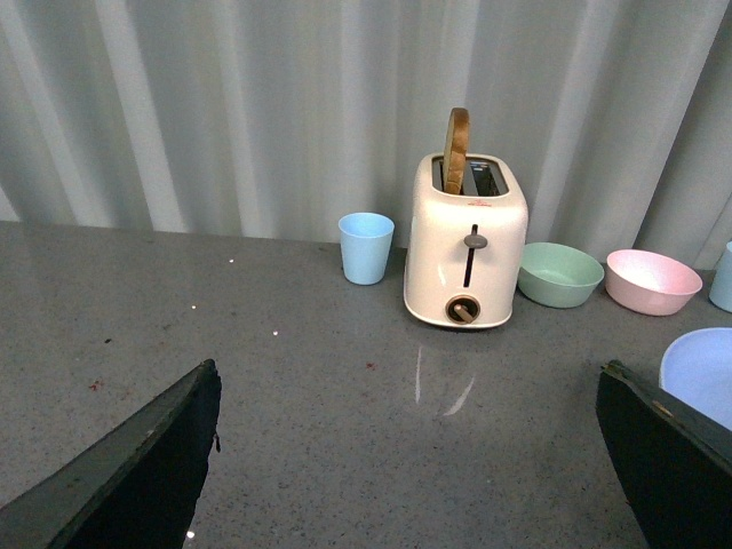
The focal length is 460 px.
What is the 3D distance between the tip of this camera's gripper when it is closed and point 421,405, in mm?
378

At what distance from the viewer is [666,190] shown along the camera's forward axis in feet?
2.201

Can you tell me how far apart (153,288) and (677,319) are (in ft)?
2.343

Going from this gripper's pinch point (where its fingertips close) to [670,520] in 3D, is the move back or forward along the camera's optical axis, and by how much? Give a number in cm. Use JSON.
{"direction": "back", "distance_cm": 2.3}

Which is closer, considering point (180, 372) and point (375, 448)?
point (375, 448)

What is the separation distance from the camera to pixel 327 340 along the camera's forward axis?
546 mm

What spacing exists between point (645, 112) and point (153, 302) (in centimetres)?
69.0

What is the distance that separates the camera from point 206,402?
0.092 m

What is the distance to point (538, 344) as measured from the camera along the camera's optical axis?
552mm

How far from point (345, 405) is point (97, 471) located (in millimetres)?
405

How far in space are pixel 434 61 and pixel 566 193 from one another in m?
0.280

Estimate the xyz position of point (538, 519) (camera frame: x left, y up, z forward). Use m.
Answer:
(-0.138, -0.191, 0.362)

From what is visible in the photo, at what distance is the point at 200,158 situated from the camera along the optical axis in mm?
726

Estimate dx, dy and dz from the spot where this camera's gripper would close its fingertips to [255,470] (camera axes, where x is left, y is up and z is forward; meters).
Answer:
(0.104, -0.142, 0.290)

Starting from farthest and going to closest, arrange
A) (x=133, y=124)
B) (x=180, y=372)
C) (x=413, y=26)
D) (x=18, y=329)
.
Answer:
(x=133, y=124) → (x=413, y=26) → (x=18, y=329) → (x=180, y=372)

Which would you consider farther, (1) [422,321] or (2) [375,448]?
(1) [422,321]

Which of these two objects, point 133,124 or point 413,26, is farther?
point 133,124

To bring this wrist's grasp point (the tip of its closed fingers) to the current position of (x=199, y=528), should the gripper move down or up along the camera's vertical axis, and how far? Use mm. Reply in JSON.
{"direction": "down", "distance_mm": 169}

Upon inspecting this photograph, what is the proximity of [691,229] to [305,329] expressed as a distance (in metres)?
0.586

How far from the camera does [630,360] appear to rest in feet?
1.749

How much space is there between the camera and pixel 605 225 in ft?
2.229

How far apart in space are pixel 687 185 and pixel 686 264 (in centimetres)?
13.5

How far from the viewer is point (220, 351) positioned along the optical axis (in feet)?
1.713

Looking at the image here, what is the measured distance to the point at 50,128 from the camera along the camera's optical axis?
0.686 meters

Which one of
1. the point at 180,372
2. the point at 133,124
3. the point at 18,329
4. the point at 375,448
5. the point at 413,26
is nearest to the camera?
the point at 375,448

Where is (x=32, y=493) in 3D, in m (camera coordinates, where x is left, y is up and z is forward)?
(0.046, -0.029, 0.062)

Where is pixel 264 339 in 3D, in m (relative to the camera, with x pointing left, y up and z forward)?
(0.120, -0.069, 0.545)
